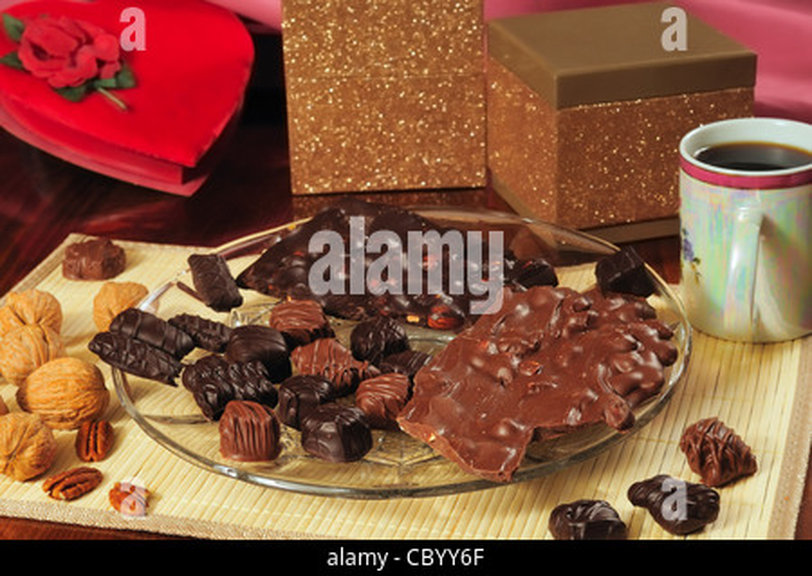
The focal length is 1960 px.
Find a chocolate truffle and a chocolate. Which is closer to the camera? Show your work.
Chocolate truffle: at (675, 502), depth: about 85.4 cm
Chocolate: at (370, 304), depth: about 100.7 cm
Compare the depths: 85.4 < 100.7
Closer: chocolate truffle
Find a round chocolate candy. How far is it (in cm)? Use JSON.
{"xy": [336, 434], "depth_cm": 86.5}
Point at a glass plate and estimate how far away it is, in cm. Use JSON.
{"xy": [388, 446], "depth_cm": 89.5}
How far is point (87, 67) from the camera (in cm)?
121.0
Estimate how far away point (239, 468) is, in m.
0.86
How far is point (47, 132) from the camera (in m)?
1.23
